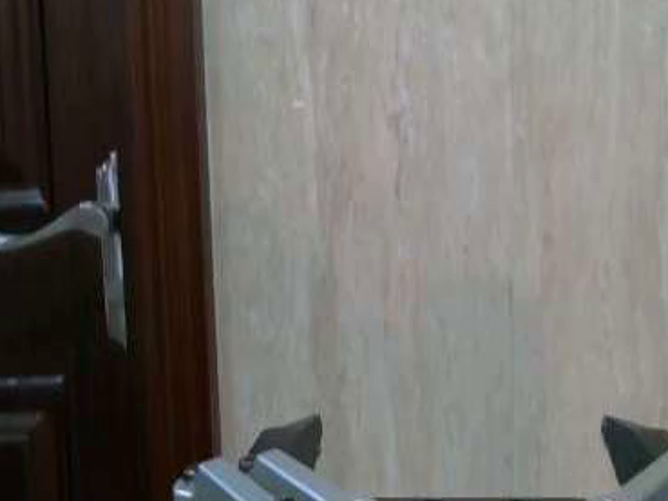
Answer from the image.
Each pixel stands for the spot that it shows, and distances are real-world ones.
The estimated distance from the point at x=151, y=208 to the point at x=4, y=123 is 9 in.
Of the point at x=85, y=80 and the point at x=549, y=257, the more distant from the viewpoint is the point at x=85, y=80.
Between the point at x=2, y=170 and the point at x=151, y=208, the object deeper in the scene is the point at x=2, y=170.
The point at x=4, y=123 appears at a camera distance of 25 in.
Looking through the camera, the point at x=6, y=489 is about 26 in away.
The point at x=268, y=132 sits 19 in from the camera.
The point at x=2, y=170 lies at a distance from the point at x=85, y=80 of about 4 in.
